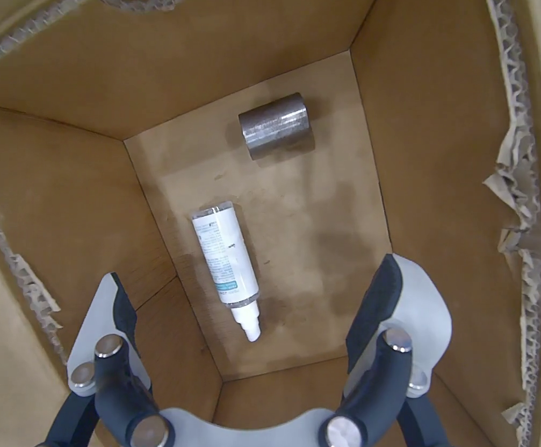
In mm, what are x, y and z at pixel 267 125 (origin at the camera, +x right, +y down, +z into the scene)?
(-4, -74, 208)

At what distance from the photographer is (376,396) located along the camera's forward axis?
0.201ft

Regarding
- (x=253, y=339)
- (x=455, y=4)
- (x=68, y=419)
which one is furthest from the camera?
(x=253, y=339)

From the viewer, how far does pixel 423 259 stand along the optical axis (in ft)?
0.646

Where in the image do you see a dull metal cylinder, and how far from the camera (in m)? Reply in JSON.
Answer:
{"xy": [278, 125], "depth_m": 0.209}

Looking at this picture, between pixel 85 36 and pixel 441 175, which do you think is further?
pixel 441 175

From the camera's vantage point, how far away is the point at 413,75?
0.148 meters

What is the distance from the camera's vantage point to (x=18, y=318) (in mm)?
114

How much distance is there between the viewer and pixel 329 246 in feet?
0.853

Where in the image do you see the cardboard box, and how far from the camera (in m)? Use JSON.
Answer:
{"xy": [57, 190], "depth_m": 0.155}

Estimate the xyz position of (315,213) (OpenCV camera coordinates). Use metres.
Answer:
(0.042, -0.006, 0.255)

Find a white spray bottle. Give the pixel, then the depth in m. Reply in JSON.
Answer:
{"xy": [229, 259], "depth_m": 0.228}

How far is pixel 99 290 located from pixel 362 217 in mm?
222

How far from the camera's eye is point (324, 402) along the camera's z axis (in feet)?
0.761

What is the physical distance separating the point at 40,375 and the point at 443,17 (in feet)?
0.843

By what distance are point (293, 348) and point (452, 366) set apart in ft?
0.494

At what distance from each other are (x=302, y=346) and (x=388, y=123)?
0.765ft

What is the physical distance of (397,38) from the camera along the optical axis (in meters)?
0.151

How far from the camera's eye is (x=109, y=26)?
0.111m

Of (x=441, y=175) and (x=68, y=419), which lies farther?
(x=441, y=175)
